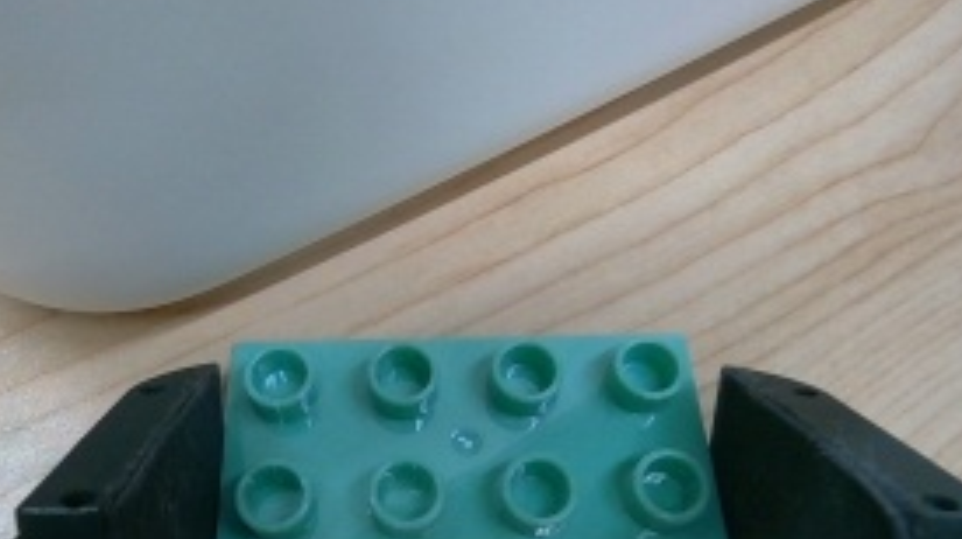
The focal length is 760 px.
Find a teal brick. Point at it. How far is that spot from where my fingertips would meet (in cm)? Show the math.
Where the fingertips would meet: at (457, 429), depth ≈ 11.4 cm
Teal brick: at (446, 456), depth ≈ 8.9 cm
Forward = object depth - fingertip depth = 8.9 - 11.4 = -2.5 cm
Right of the fingertips ≈ -0.3 cm
Down from the fingertips ≈ 0.2 cm
Total distance = √(forward² + right² + down²) = √((-2.5)² + (-0.3)² + 0.2²) = 2.5 cm
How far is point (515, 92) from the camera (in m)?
0.107
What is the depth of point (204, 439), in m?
0.084
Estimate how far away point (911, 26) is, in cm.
14.7
